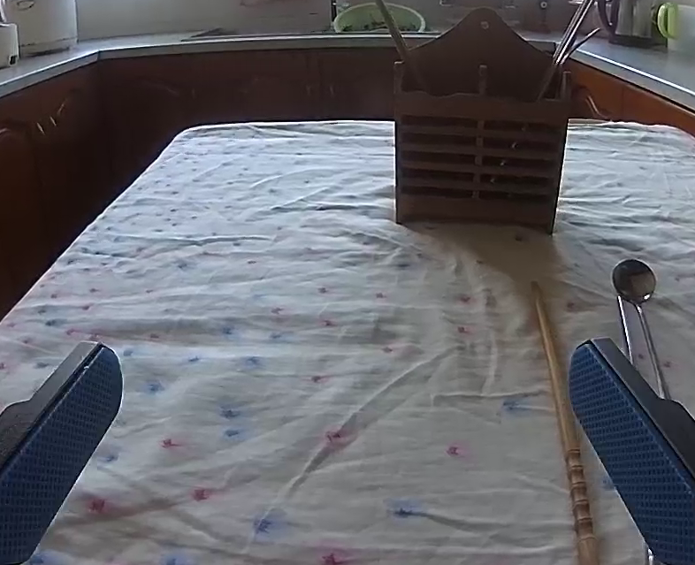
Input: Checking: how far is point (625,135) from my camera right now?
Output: around 71.9 centimetres
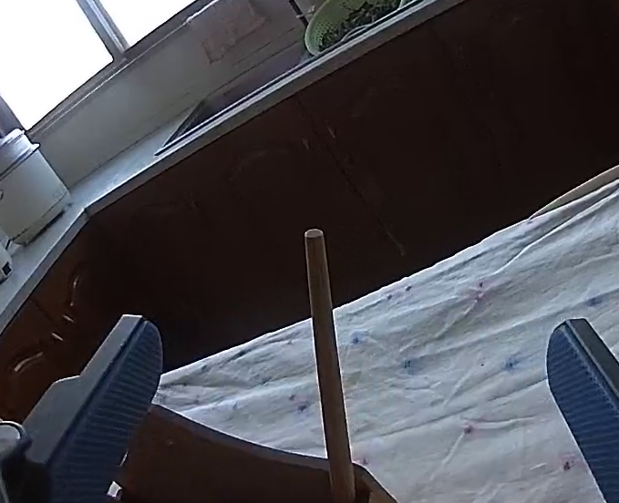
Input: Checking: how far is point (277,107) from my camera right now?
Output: around 131.0 centimetres
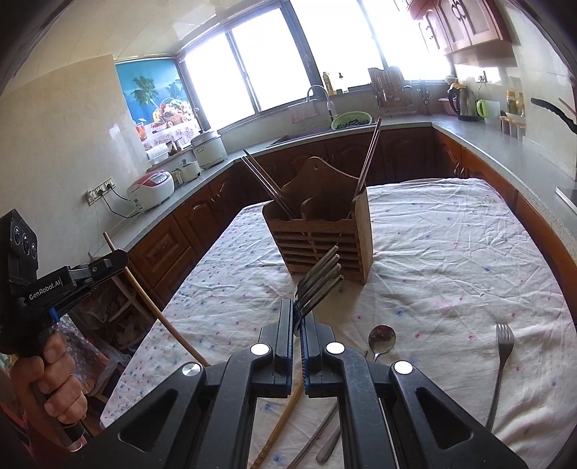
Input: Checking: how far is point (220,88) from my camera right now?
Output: around 190.0 centimetres
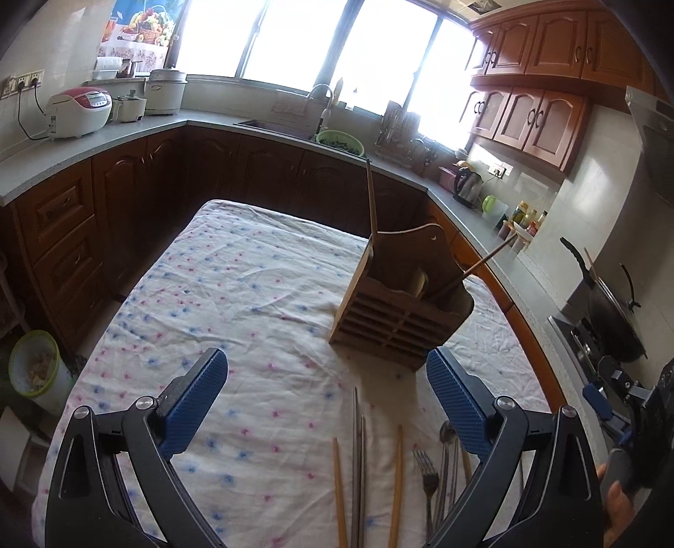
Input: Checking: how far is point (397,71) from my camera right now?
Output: around 151.7 centimetres
